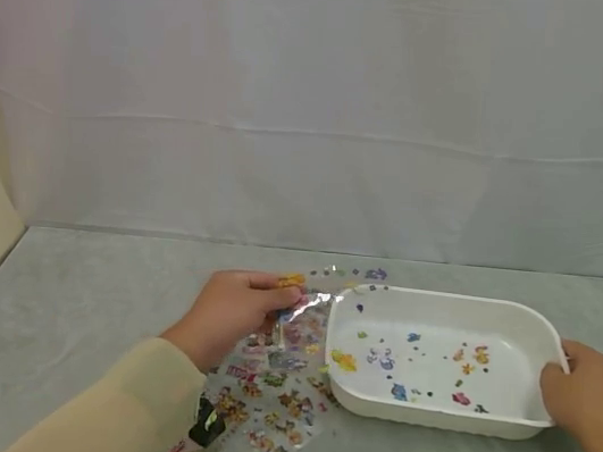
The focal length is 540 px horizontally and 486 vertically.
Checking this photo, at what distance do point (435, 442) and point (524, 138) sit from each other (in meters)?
0.368

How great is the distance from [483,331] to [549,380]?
135 millimetres

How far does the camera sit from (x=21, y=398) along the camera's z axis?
58.1 cm

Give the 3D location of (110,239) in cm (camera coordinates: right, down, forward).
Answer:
(-28.3, 2.2, 78.1)

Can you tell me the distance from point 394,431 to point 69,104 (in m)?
0.558

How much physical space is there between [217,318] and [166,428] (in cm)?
10.8

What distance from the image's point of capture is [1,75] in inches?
25.86

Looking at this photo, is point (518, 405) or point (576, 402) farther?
point (518, 405)

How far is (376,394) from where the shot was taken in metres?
0.602

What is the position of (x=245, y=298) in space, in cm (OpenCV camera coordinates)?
(-5.3, 7.4, 50.3)

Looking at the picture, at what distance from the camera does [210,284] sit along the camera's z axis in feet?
1.681

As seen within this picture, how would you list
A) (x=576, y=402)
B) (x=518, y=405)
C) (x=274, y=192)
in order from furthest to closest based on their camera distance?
(x=274, y=192) > (x=518, y=405) > (x=576, y=402)

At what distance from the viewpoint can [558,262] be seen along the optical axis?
737 mm

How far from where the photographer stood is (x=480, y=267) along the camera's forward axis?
2.534ft

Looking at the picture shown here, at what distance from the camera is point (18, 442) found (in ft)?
1.189

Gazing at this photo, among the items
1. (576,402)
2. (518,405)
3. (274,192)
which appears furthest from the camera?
(274,192)

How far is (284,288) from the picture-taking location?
537 mm

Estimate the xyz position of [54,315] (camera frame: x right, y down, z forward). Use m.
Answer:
(-0.316, 0.127, 0.672)

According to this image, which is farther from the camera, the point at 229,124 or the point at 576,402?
the point at 229,124

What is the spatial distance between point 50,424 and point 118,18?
17.50 inches

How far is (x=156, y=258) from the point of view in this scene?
74.9 centimetres

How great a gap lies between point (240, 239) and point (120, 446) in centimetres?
42.0
